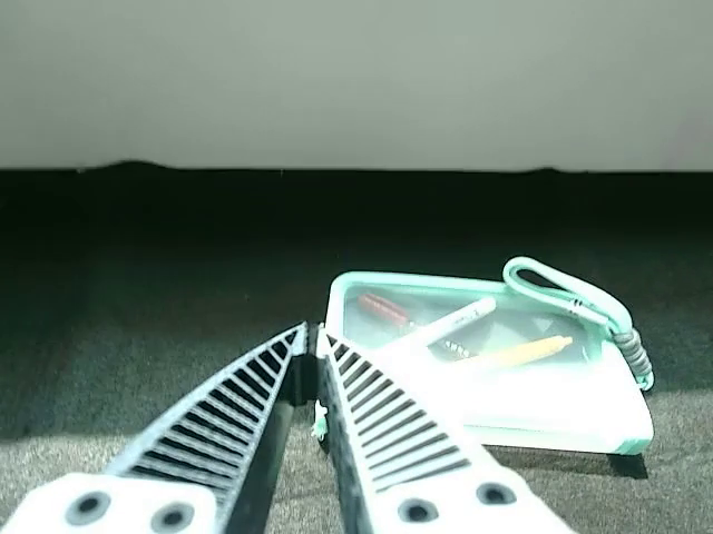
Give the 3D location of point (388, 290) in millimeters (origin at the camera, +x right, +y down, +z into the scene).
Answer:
(25, 20, 405)

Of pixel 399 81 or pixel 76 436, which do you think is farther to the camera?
pixel 399 81

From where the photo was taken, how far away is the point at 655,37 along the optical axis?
1.433ft

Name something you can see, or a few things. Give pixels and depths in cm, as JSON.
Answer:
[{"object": "pouch", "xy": [580, 392], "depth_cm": 36.8}, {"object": "white pen", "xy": [447, 325], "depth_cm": 39.8}]

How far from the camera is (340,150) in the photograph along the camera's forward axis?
478 mm

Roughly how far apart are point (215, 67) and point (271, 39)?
0.168 ft

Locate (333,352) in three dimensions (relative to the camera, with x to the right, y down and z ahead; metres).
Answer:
(-0.006, 0.021, 0.122)

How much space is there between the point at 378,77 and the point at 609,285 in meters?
0.270

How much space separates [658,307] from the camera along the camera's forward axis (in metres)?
0.427

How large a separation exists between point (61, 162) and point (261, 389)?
438mm

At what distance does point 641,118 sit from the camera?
49.6 centimetres

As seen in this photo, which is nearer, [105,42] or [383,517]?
[383,517]

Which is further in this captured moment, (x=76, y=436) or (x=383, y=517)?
(x=76, y=436)

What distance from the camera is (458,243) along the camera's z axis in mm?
461

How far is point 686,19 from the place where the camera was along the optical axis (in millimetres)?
429

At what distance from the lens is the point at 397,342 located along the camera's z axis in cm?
38.5

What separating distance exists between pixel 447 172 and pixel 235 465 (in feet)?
1.578

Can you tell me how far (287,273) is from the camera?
417 millimetres
